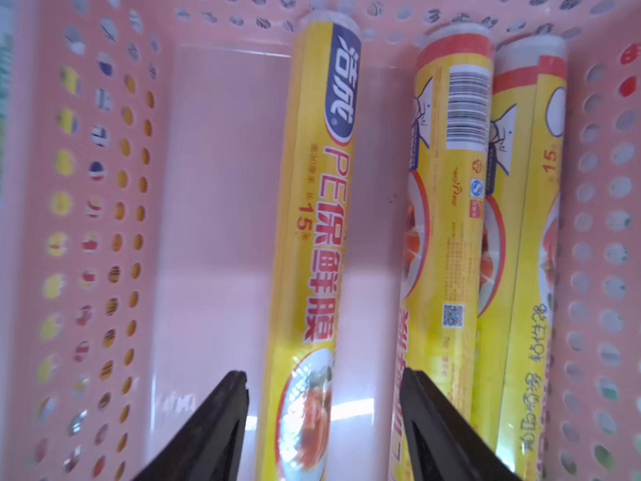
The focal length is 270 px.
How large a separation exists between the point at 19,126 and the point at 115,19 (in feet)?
0.202

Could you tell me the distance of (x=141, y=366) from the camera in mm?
162

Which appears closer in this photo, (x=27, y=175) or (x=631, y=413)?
(x=27, y=175)

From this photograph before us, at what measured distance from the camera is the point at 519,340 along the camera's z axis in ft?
0.468

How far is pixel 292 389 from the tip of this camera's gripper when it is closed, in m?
0.048

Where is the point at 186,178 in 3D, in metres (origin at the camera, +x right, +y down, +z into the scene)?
(-0.083, -0.036, 0.168)

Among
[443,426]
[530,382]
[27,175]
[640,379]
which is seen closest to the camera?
[443,426]

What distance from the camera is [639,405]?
11.9cm

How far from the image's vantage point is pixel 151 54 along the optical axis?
0.149 meters

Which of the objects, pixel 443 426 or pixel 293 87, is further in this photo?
pixel 293 87

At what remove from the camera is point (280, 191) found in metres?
0.144

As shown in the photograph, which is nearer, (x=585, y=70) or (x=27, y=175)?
(x=27, y=175)

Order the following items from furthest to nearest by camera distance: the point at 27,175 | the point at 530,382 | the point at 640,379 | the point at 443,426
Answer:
the point at 530,382
the point at 640,379
the point at 27,175
the point at 443,426

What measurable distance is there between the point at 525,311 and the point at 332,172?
4.81 inches

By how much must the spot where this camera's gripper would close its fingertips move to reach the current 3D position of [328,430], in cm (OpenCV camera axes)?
(0.3, 4.7, 5.2)

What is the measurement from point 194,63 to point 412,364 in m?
0.210

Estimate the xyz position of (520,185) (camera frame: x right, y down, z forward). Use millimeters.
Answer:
(105, -27, 140)

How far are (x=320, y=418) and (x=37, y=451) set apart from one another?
117mm

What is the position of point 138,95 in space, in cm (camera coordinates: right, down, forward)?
(-9.6, -7.1, 14.1)

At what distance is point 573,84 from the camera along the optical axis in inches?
5.58

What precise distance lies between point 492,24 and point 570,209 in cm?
10.1

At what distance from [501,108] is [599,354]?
0.412 ft

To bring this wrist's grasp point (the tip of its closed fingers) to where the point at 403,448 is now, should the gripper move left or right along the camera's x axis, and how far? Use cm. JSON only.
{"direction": "right", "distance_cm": 4.4}

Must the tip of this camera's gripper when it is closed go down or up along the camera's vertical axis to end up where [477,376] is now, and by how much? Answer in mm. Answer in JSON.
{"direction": "down", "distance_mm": 20}

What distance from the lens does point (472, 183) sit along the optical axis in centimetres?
13.7

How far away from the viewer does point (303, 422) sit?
0.452ft

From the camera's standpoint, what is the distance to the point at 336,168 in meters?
0.139
